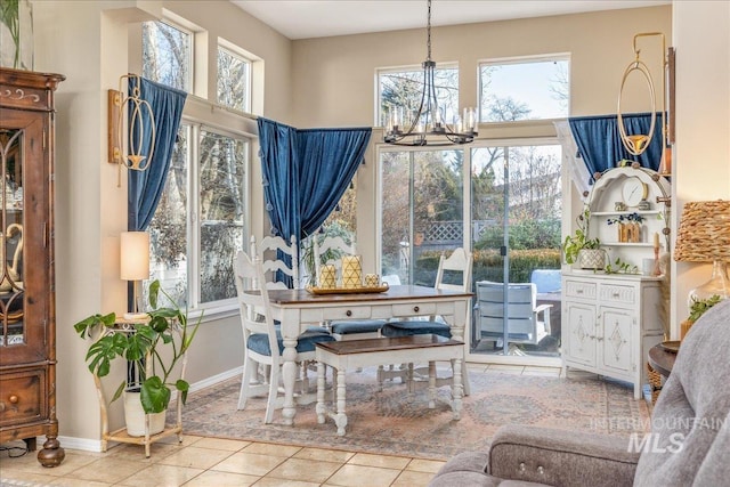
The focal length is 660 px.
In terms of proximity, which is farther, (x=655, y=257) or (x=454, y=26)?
(x=454, y=26)

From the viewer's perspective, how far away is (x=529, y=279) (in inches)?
240

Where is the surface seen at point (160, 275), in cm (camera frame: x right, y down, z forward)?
(-152, 24, 490)

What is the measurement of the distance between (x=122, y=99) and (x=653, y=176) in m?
3.94

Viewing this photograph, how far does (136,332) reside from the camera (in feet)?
11.7

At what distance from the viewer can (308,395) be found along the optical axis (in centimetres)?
453

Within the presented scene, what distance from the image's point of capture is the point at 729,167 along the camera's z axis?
3.13 meters

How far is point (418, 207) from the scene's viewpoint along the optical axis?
6461mm

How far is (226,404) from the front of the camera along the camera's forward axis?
4.70 metres

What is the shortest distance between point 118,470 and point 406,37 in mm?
4624

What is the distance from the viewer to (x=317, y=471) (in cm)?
338

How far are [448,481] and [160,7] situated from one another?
320 cm

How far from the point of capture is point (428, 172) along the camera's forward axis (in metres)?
6.43

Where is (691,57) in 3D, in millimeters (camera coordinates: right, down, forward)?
(1574, -895, 3180)

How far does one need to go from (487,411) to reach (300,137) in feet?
10.9

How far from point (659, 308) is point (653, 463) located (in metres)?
3.87

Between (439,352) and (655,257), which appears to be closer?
(439,352)

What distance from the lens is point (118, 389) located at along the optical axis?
12.2 ft

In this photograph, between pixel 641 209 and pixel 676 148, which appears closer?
pixel 676 148

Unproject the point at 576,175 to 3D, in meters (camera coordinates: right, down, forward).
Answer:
(1.86, -0.60, 5.79)

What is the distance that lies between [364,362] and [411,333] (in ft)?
3.43

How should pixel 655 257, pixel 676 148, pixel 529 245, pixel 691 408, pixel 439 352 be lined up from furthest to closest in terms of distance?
1. pixel 529 245
2. pixel 655 257
3. pixel 439 352
4. pixel 676 148
5. pixel 691 408

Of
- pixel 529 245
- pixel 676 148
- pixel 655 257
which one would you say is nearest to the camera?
pixel 676 148
